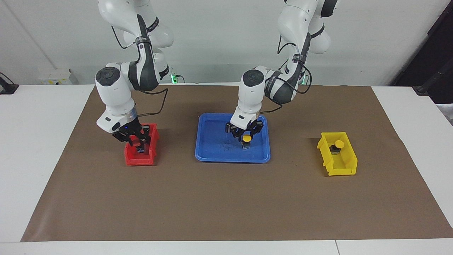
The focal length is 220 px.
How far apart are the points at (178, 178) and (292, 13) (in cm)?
75.7
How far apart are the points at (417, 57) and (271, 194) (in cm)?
198.6
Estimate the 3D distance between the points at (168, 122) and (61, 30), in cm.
124.0
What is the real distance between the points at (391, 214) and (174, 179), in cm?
87.4
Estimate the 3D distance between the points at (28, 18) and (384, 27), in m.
2.58
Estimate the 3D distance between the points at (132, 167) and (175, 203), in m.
0.26
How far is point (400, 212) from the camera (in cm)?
85.6
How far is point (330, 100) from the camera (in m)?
1.19
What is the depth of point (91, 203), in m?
0.85
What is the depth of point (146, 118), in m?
1.10
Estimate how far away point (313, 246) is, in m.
0.78
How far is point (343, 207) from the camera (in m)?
0.86
